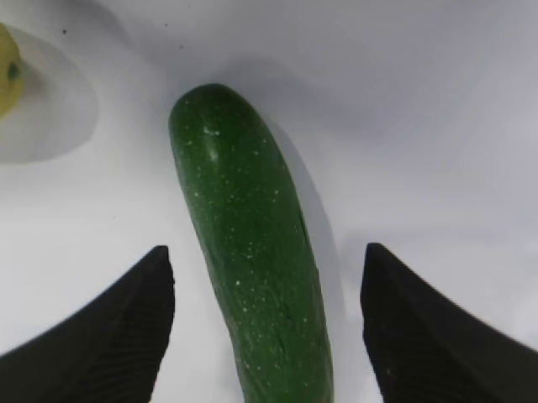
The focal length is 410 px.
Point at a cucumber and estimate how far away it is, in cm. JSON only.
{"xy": [252, 243], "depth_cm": 14.4}
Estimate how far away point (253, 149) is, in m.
0.14
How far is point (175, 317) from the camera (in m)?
0.18
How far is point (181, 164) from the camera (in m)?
0.14
